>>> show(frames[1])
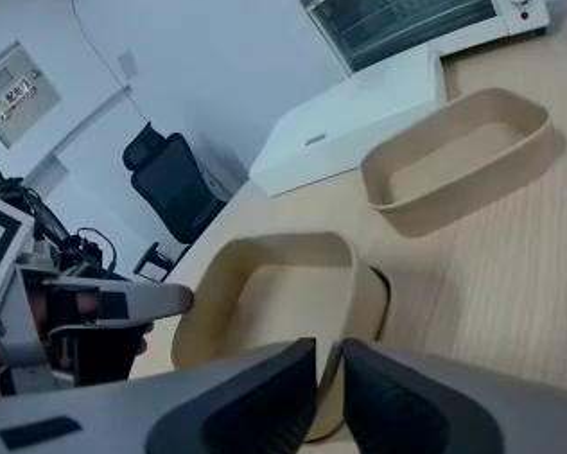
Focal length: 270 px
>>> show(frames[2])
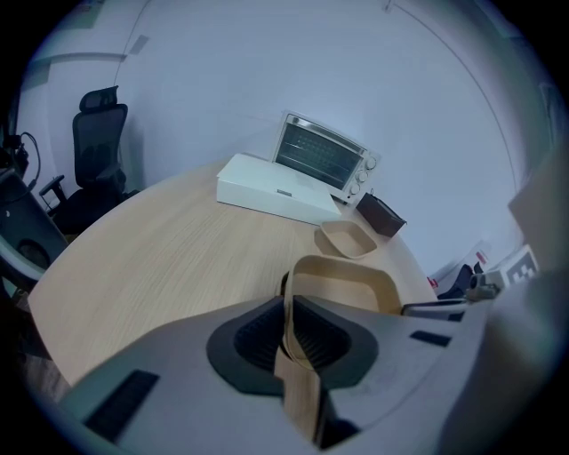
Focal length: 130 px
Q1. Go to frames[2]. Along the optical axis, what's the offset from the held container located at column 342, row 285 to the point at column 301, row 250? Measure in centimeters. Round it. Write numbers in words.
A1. Twelve centimetres.

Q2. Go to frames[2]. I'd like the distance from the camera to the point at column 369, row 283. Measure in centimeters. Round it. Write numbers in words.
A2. Seventeen centimetres.

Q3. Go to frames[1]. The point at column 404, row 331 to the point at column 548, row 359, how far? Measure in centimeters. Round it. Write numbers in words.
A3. Nine centimetres.

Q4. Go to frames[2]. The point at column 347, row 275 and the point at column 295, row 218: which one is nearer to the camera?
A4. The point at column 347, row 275.

